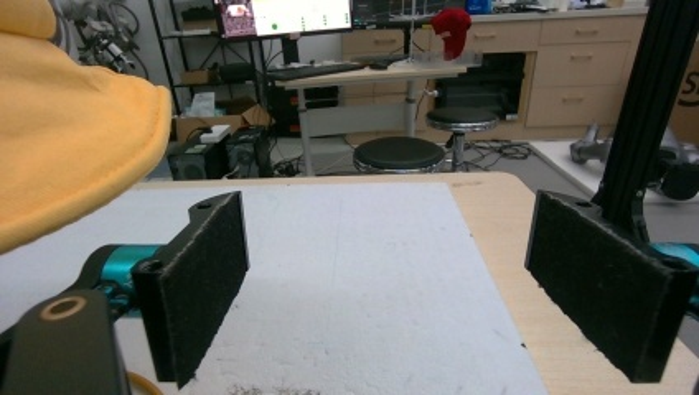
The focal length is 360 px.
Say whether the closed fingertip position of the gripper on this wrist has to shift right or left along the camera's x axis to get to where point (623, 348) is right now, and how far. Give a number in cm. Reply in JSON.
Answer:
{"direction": "right", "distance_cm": 4.5}

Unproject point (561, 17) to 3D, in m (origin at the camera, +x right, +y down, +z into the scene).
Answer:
(1.371, -1.166, 2.301)

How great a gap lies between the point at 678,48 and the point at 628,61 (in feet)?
6.269

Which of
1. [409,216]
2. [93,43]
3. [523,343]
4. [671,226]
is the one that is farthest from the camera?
[93,43]

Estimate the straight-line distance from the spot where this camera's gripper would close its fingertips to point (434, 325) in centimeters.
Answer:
15.7

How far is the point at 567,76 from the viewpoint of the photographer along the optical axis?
243.3 cm

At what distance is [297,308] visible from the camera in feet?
0.847

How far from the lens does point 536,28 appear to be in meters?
2.340

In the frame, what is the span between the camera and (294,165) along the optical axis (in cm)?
228.8

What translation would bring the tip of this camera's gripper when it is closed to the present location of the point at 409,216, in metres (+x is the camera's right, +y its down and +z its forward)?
(0.053, 0.014, 0.259)

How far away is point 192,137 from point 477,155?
5.861 ft

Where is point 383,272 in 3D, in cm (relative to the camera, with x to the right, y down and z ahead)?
(2.7, 6.1, 29.0)

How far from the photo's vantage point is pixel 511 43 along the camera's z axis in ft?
7.834

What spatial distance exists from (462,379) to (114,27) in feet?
11.200

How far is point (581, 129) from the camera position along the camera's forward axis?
8.397 feet

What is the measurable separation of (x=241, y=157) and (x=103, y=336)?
1.800m

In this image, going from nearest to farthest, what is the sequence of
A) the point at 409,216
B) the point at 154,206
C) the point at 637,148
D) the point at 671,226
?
1. the point at 409,216
2. the point at 154,206
3. the point at 637,148
4. the point at 671,226

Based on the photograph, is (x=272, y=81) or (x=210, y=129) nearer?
(x=272, y=81)

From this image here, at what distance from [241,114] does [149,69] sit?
1.228 meters

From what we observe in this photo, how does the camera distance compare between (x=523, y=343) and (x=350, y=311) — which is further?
(x=350, y=311)

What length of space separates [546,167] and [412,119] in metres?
0.927

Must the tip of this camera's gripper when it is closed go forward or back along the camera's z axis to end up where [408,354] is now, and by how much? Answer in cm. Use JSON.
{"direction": "forward", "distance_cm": 10.6}

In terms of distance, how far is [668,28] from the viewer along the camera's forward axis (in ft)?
2.806

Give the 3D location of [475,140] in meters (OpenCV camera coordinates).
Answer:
(0.950, -0.424, 2.698)

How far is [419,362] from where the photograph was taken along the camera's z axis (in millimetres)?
213

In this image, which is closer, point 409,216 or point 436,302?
point 436,302

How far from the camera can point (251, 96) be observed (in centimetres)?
305.4
